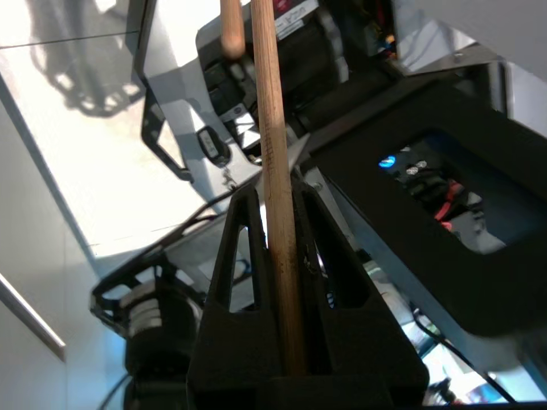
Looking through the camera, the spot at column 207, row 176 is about 69.3 centimetres away.
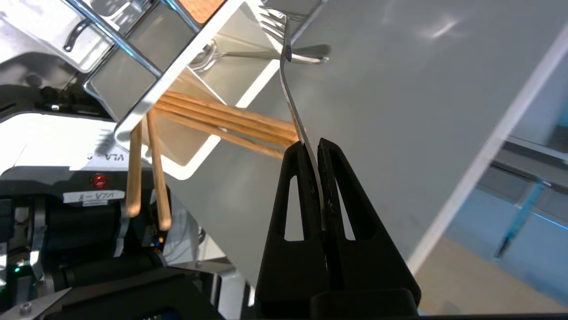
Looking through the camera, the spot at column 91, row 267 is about 44.4 centimetres away.
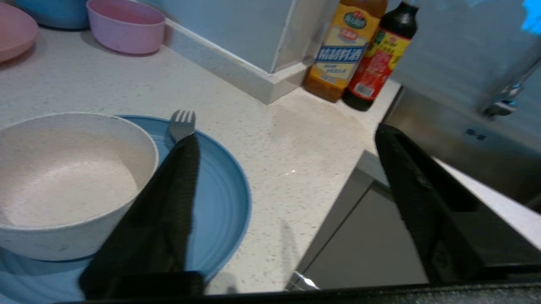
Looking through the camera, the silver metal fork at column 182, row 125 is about 30.4 centimetres away.
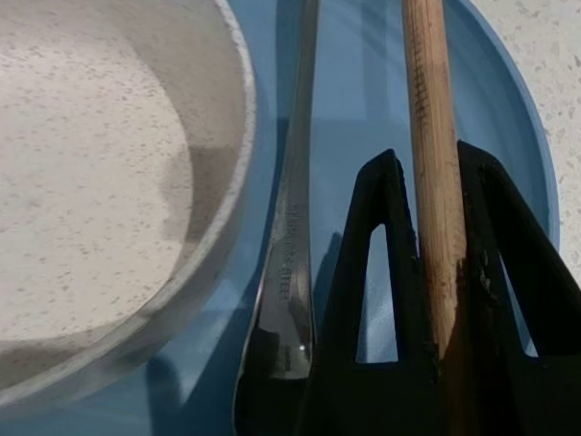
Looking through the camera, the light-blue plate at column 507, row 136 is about 18.3 centimetres away.
